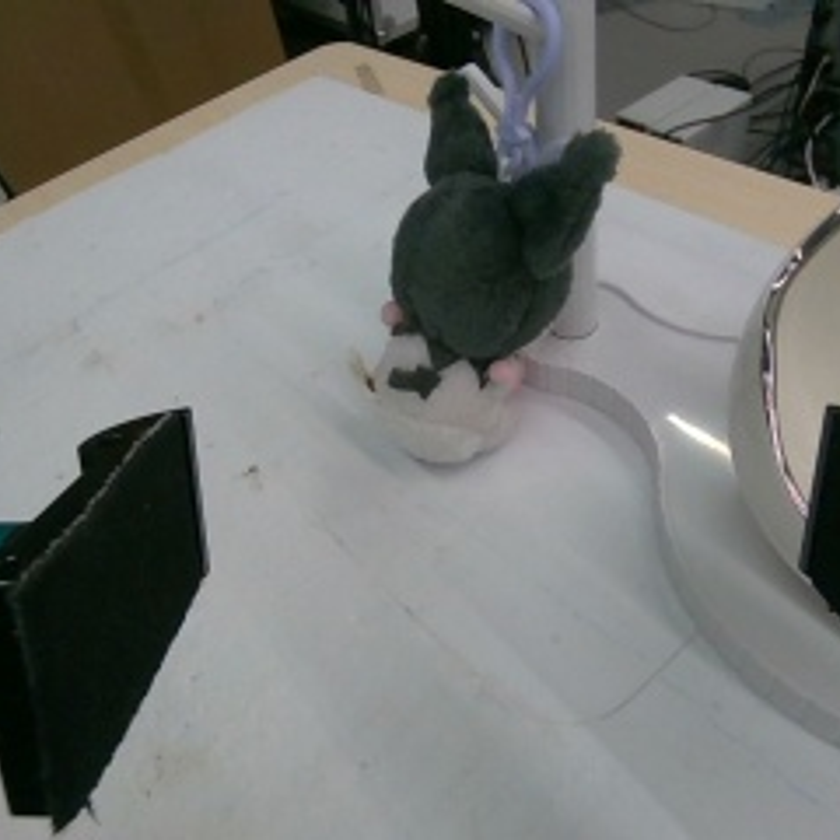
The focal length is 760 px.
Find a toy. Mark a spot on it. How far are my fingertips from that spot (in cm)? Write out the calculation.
Where the fingertips would meet: at (483, 463), depth ≈ 11.2 cm
Toy: at (491, 232), depth ≈ 23.2 cm
Ahead = object depth − fingertip depth = 23.2 − 11.2 = 12.0 cm
Right of the fingertips ≈ 1.2 cm
Down from the fingertips ≈ -6.3 cm
Distance = √(ahead² + right² + down²) = √(12.0² + 1.2² + (-6.3)²) = 13.6 cm
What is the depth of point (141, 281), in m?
0.419
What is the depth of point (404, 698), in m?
0.230
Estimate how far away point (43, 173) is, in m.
1.769
